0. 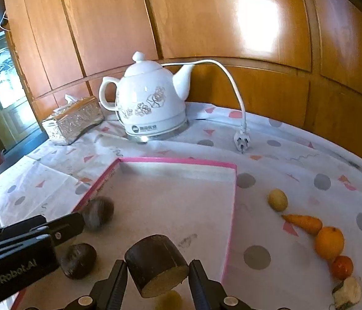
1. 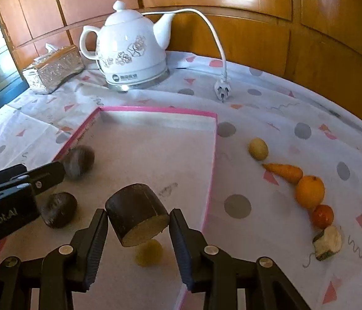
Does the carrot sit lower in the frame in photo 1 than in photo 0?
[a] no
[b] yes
a
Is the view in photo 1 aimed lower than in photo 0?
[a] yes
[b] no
a
